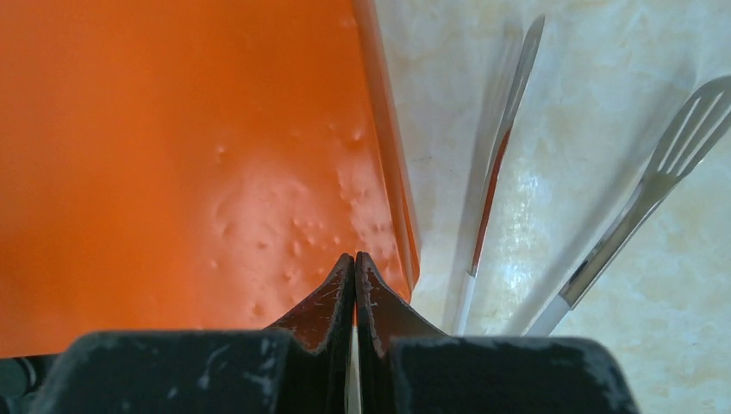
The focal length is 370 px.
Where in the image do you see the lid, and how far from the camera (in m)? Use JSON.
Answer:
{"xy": [172, 155], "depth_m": 0.248}

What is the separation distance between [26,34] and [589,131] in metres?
0.364

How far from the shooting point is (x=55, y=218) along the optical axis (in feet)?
0.856

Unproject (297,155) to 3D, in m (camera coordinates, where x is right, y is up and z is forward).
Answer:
(-0.043, 0.034, 0.238)

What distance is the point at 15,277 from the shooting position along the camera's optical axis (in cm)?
26.7

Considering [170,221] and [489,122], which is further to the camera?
[170,221]

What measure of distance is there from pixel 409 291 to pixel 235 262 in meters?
0.120

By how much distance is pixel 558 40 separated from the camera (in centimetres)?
21.4

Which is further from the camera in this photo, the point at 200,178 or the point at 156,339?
the point at 200,178

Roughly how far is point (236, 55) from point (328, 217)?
11.6 centimetres

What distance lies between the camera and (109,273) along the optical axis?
26.4 cm

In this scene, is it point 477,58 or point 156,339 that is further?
point 477,58

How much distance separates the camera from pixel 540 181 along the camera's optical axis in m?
0.232

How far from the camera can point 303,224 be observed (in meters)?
0.245

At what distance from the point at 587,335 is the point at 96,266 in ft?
1.130

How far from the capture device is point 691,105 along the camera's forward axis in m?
0.211

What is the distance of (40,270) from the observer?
26.6 cm

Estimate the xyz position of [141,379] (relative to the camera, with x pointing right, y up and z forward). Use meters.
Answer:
(-0.019, -0.014, 0.031)
